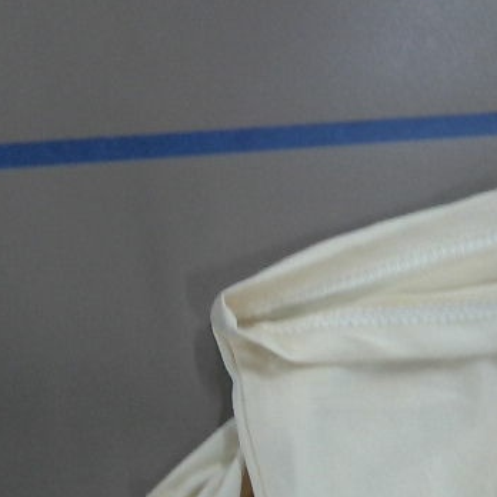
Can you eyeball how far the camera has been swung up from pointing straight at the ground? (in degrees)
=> 13°
